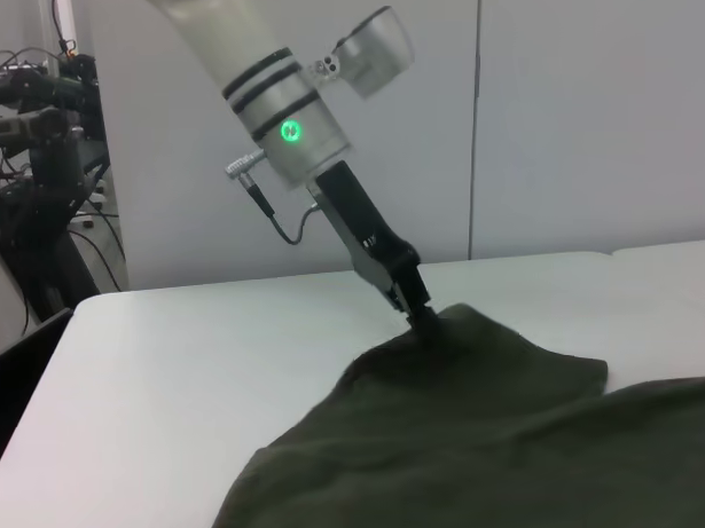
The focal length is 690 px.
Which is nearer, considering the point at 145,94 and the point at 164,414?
the point at 164,414

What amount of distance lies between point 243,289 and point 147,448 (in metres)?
0.28

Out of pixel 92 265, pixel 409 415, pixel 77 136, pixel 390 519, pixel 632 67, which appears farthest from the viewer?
pixel 92 265

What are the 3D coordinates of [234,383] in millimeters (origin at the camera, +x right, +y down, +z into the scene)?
(-93, 95, 552)

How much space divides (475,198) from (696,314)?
27.3cm

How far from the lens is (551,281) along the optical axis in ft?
2.42

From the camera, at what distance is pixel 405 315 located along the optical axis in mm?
664

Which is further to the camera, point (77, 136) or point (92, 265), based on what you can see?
point (92, 265)

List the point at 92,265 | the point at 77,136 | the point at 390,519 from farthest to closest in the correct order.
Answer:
1. the point at 92,265
2. the point at 77,136
3. the point at 390,519

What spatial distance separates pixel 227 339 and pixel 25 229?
1113 mm

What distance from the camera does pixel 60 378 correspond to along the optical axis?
0.57 m

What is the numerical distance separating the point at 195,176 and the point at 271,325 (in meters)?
0.21

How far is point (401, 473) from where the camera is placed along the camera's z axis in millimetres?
420

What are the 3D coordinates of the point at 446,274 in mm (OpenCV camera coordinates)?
(104, 11, 765)

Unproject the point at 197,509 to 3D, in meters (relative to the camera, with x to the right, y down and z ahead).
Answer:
(-0.091, 0.145, 0.415)

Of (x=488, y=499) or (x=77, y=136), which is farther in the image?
(x=77, y=136)

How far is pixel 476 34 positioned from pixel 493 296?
279 mm

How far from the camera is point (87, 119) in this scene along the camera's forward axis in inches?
60.70

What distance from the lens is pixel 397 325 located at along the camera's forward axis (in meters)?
0.64

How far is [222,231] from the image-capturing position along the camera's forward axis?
78.3 cm

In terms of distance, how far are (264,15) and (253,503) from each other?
19.41 inches

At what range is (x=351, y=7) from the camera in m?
0.71

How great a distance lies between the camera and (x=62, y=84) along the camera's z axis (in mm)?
1405
